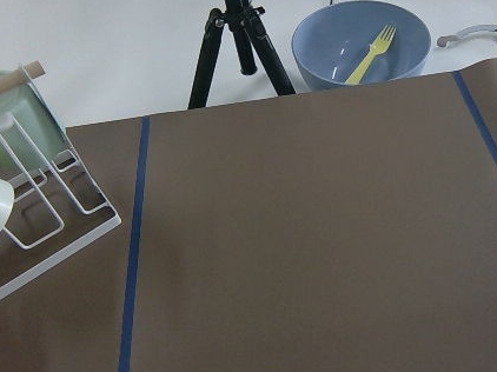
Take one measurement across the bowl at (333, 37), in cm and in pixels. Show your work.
Physical span ≈ 19.6 cm
Edges: (292, 51), (429, 33)
Apparent span = √((429 - 292)² + (51 - 33)²) = 138 px
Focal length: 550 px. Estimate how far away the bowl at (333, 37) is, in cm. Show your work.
Distance from the camera = focal length × physical span / apparent span = 550 × 19.6 / 138 = 78.1 cm
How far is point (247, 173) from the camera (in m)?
0.612
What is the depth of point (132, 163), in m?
0.631
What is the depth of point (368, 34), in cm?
83.7
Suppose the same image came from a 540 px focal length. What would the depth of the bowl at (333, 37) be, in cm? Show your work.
Distance from the camera = focal length × physical span / apparent span = 540 × 19.6 / 138 = 76.7 cm
